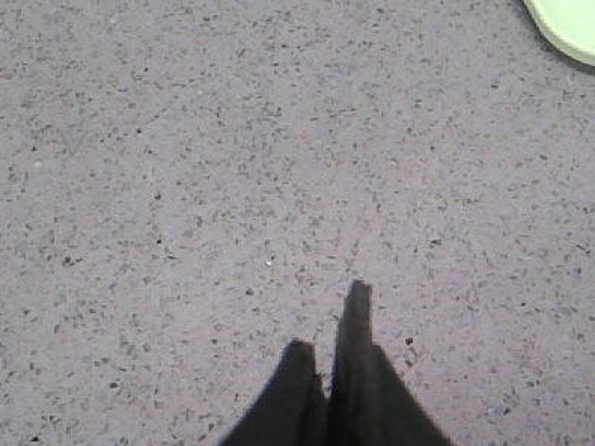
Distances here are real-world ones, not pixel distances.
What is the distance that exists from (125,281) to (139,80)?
94 mm

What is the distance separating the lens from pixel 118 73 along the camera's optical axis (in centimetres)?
32.0

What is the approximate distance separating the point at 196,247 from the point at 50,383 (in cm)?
6.8

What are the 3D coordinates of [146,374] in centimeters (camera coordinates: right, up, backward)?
(-5.1, -5.1, -25.4)

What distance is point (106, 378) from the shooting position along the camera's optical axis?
0.25 meters

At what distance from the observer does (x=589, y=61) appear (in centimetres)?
31.4

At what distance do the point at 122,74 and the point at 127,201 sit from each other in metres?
0.06

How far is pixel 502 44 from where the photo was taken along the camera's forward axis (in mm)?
325

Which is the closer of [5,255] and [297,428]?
[297,428]

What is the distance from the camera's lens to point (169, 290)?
270 mm

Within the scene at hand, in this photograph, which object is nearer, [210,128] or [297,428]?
[297,428]

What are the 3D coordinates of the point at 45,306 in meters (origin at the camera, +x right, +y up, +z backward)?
(-0.088, -0.030, -0.268)

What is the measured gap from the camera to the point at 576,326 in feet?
0.85

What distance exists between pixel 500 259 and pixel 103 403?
149 millimetres

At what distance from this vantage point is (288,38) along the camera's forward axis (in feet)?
1.08

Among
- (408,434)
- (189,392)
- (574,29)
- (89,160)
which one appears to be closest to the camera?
(408,434)

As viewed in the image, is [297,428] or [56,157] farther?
[56,157]

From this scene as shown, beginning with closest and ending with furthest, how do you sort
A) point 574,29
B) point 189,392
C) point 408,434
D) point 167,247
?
1. point 408,434
2. point 189,392
3. point 167,247
4. point 574,29

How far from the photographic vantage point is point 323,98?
1.024 feet

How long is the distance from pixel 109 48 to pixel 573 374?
0.23 meters

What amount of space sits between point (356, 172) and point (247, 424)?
0.680 ft

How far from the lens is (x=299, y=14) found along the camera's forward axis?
1.103ft

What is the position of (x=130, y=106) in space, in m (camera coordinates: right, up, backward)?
(-0.069, 0.048, -0.312)
